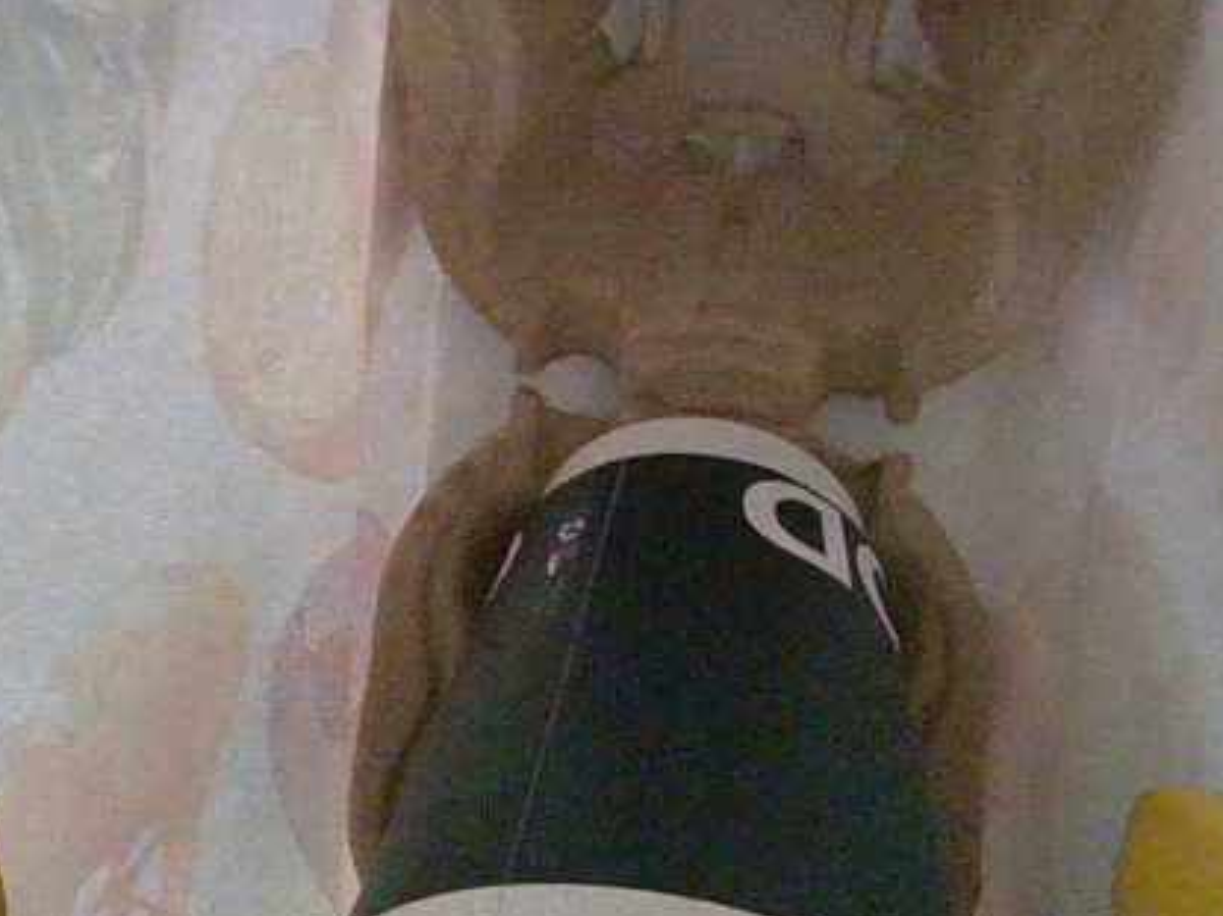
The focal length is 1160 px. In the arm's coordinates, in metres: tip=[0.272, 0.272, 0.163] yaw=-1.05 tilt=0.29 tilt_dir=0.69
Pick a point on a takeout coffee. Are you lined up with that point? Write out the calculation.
Takeout coffee: pixel (649, 776)
Where the gripper would land: (577, 667)
Offset right in the image ~ 0.008 m
Offset up in the image ~ -0.007 m
Image right, in the arm's axes = (cos(yaw), sin(yaw)) = (cos(-1.05), sin(-1.05)) = (0.498, -0.867)
Image up, in the arm's axes = (-sin(yaw), cos(yaw)) = (0.867, 0.498)
Move = offset right * image right + offset up * image up = 0.008 * (0.498, -0.867) + (-0.007) * (0.867, 0.498) = (-0.002, -0.010) m
Target = tip + move = (0.272, 0.272) + (-0.002, -0.010) = (0.270, 0.262) m
Length of the move = sqrt((-0.002)**2 + (-0.010)**2) = 0.010 m
Lined up (within 0.02 m)? 0.010 < 0.02, so yes
